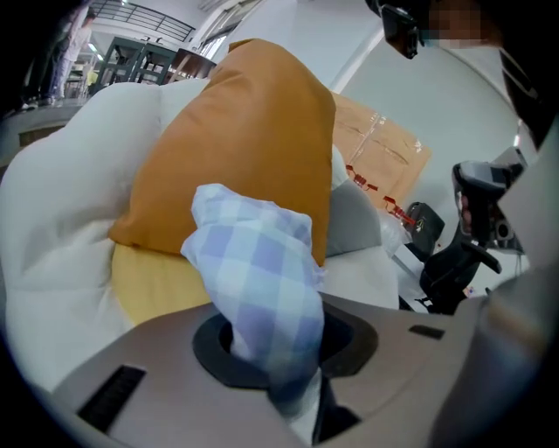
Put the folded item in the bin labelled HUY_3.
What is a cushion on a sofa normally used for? It is used to make sitting or leaning back more comfortable.
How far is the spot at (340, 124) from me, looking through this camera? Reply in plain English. The spot at (340, 124) appears at a camera distance of 699 mm.
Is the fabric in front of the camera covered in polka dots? No, it's checked.
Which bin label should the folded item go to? HUY_3
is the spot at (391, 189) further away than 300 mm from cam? yes
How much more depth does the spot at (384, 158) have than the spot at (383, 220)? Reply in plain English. The camera's distance to the spot at (384, 158) is greater than its distance to the spot at (383, 220) by 113 mm.
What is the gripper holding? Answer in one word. Cloth
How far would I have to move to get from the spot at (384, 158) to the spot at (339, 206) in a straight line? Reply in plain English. In the real scene, the spot at (384, 158) and the spot at (339, 206) are separated by 624 mm, point to point.
